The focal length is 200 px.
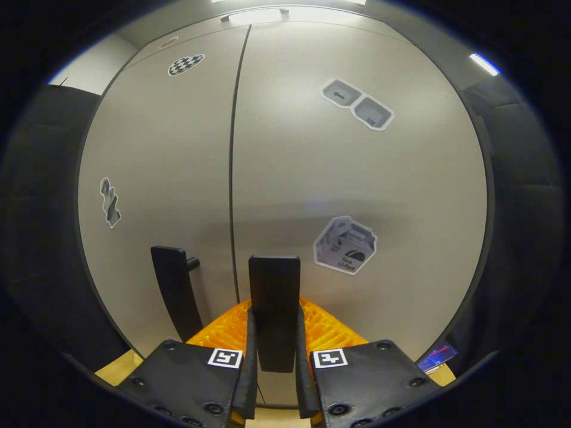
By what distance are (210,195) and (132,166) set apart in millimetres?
105

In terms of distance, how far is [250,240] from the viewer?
14.5 cm

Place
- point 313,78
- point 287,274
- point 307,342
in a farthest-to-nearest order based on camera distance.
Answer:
point 313,78 → point 287,274 → point 307,342

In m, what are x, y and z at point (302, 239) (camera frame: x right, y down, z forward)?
(0.013, 0.022, 0.143)

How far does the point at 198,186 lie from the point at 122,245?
0.128 metres

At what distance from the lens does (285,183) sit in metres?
0.140

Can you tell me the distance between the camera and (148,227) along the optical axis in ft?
0.488

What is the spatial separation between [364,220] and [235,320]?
121 mm

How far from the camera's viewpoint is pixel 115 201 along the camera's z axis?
0.483 ft

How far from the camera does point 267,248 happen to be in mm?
145

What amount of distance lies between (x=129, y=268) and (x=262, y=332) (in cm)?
17.4

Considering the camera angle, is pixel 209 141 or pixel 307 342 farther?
pixel 209 141

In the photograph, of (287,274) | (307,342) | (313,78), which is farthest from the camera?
(313,78)

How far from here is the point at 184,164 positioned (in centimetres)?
14.2

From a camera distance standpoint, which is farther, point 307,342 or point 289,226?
point 289,226

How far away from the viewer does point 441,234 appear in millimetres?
137

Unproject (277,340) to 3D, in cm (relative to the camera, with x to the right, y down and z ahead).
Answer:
(-0.4, 9.2, 9.7)

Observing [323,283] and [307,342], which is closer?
[307,342]

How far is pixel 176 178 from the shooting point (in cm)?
14.3

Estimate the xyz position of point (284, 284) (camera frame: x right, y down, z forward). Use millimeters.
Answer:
(0, 44, 99)

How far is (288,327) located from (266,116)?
0.173 metres

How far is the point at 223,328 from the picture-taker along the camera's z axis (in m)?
0.082

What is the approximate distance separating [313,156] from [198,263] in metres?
0.138
